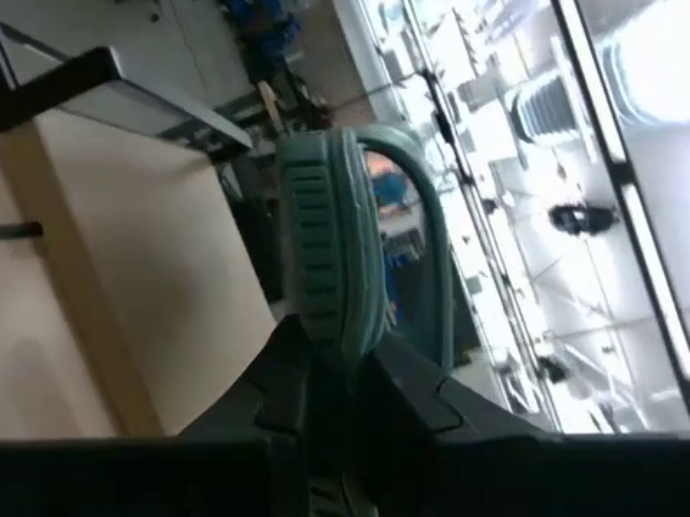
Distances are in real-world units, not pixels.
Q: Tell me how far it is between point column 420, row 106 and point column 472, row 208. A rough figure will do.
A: 112 cm
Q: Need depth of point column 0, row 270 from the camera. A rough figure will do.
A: 29 cm
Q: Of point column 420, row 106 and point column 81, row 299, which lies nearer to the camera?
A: point column 81, row 299
